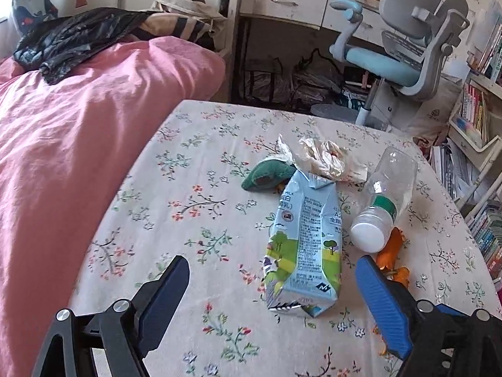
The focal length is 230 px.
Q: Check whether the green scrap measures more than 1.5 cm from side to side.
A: Yes.
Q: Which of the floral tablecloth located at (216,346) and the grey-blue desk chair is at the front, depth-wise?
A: The floral tablecloth.
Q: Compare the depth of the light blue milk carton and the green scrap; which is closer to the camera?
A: The light blue milk carton.
